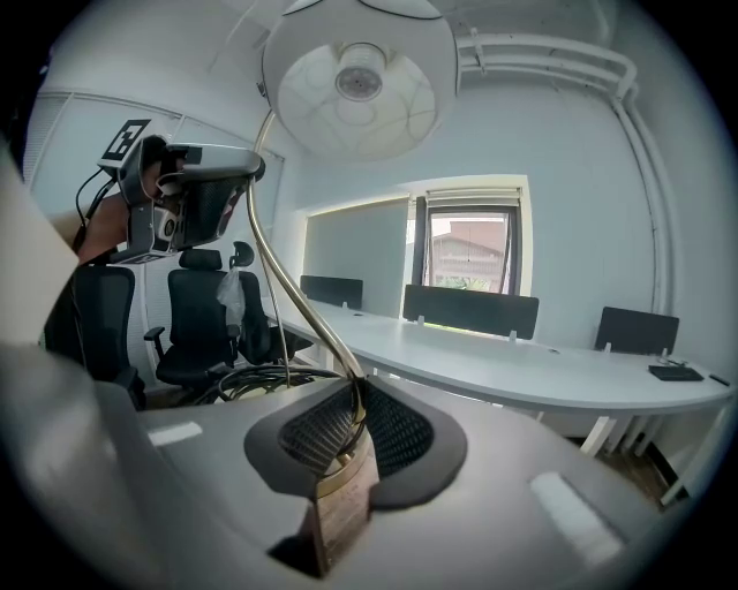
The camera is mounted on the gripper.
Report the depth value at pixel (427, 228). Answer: 131.7 centimeters
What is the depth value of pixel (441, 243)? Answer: 132.1 centimeters
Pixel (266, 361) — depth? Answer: 112.4 centimeters
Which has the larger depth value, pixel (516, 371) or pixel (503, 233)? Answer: Pixel (503, 233)
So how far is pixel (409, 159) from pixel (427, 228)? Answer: 55.3 centimeters
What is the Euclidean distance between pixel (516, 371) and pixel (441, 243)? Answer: 109.2 centimeters
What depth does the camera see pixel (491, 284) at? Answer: 113.9 centimeters
